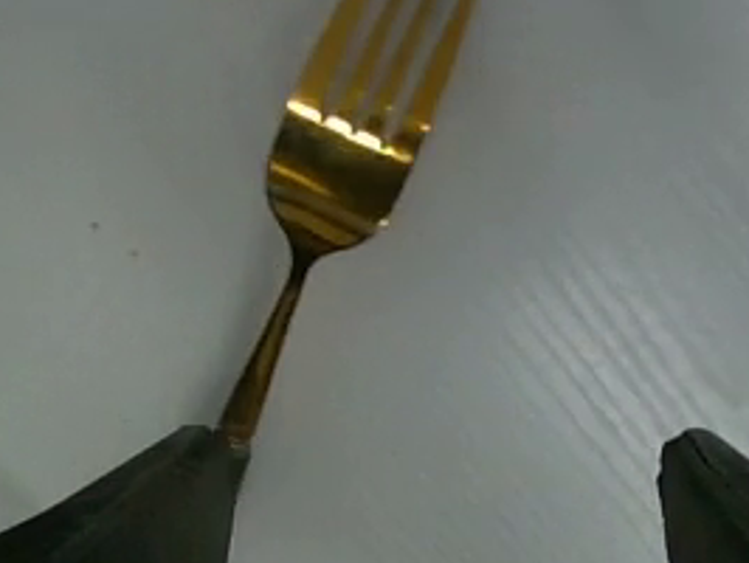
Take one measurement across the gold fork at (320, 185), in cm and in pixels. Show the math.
Actual span ~ 2.3 cm
Edge pixels: (269, 162), (386, 216)
Span in the image = sqrt((386 - 269)**2 + (216 - 162)**2) = 129 px
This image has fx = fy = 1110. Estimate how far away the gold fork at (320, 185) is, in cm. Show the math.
Distance = focal length * actual span / span in the image = 1110 * 2.3 / 129 = 19.8 cm
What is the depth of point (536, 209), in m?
0.21
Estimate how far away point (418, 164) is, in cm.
20.6
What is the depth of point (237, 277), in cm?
21.9
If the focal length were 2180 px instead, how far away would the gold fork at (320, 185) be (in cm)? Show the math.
Distance = focal length * actual span / span in the image = 2180 * 2.3 / 129 = 38.9 cm
